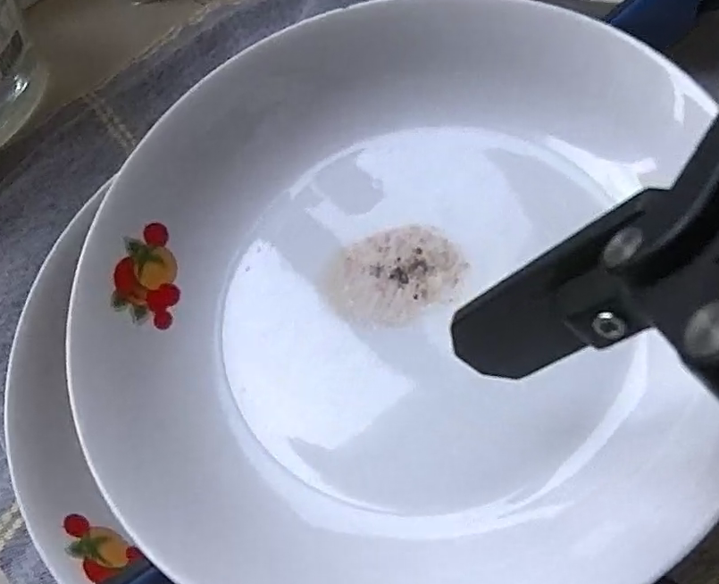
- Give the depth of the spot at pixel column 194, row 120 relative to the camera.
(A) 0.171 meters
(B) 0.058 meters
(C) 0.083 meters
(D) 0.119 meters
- A
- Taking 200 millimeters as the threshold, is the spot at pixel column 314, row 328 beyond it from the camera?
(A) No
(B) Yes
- A
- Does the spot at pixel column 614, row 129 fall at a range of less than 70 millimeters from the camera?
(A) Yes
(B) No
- B
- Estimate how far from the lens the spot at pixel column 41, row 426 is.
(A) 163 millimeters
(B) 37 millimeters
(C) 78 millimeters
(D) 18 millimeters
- A
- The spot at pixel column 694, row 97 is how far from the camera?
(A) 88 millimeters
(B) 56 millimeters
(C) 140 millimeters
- C
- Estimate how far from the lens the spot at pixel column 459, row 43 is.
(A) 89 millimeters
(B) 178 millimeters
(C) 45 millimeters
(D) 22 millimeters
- B
